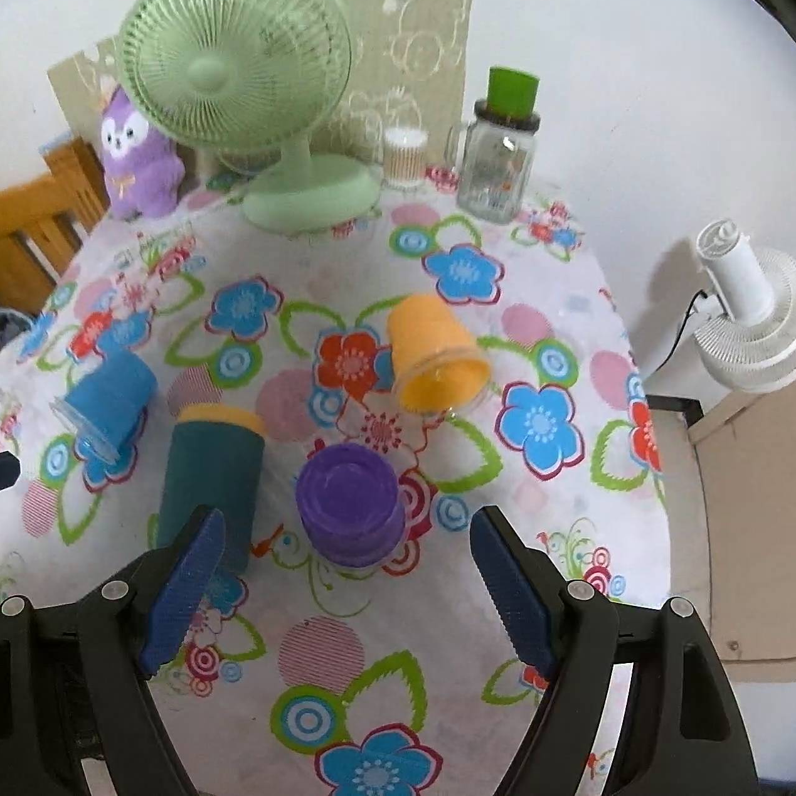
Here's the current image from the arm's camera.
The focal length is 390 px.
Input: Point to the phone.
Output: Can't see any phone
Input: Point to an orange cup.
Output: <433, 357>
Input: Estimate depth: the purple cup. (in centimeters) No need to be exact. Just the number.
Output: 19
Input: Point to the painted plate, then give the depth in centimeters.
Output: Not found
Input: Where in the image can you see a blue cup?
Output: <108, 401>
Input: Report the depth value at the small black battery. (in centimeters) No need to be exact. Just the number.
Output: Small black battery not found
